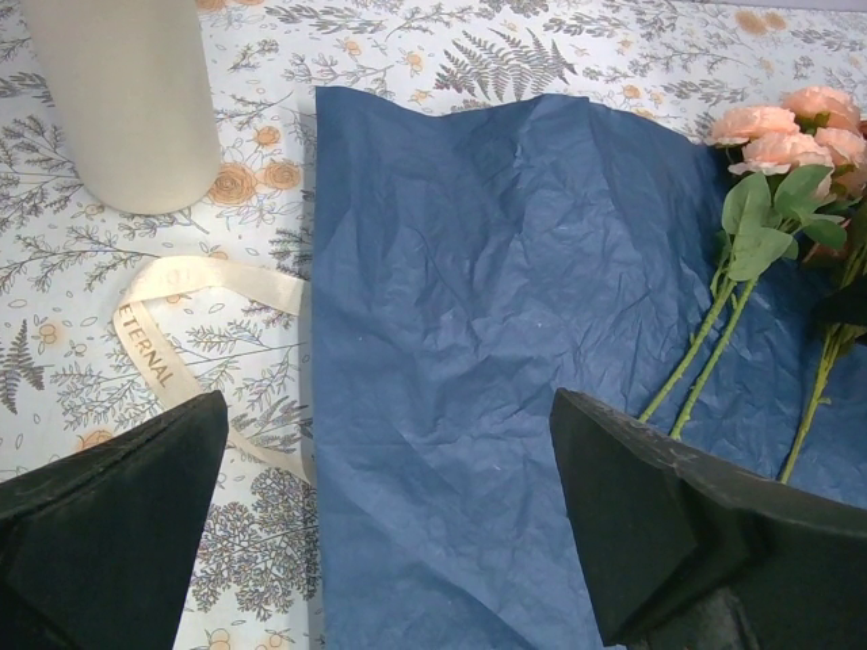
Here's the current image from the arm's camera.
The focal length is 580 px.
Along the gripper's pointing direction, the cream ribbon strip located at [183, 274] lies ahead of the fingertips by 0.192 meters.
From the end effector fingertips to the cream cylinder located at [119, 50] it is 0.256 meters.
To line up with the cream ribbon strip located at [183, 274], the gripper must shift left.
